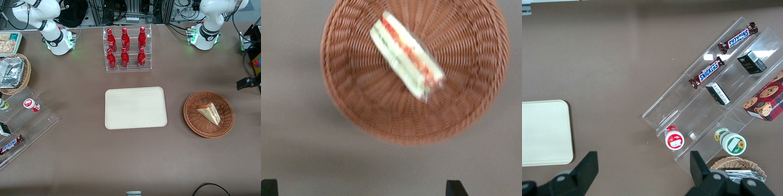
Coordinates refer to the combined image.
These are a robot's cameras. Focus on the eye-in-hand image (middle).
<question>what correction lines the end effector up with the sandwich at (405, 55)? horizontal and vertical
I need it in centimetres. No need to be exact.</question>
<answer>4cm to the right, 6cm up</answer>
<question>Where does the round reddish-brown wicker basket at (347, 89) sit laterally compared with the fingertips? I need it in centimetres. No need to be exact.</question>
<answer>5cm to the left</answer>
<question>how far forward along the gripper's pointing direction is the round reddish-brown wicker basket at (347, 89) relative to the finger tips
I need it in centimetres. No need to be exact.</question>
<answer>33cm</answer>
<question>How far does the arm still need to advance before the fingertips are even with the sandwich at (405, 55)? I need it in centimetres. No need to be exact.</question>
<answer>26cm</answer>
